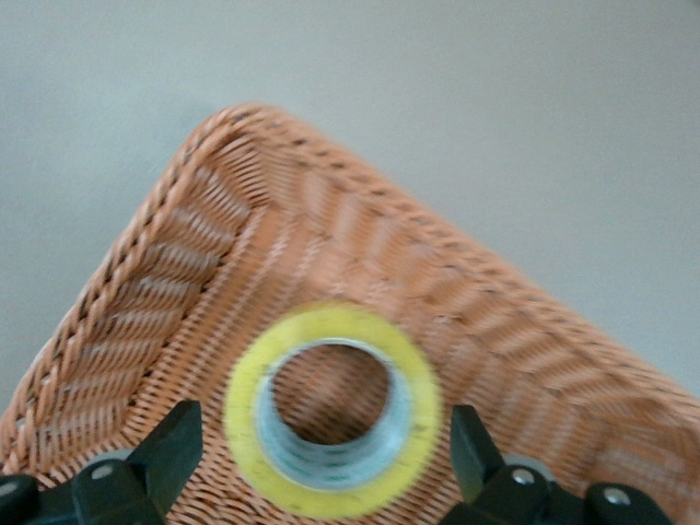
For the tape, is its width over 7 centimeters? (Y/N)
Y
Looking at this photo, what's the depth of the tape? Answer in a sentence.
The tape sits 21.7 centimeters from the camera.
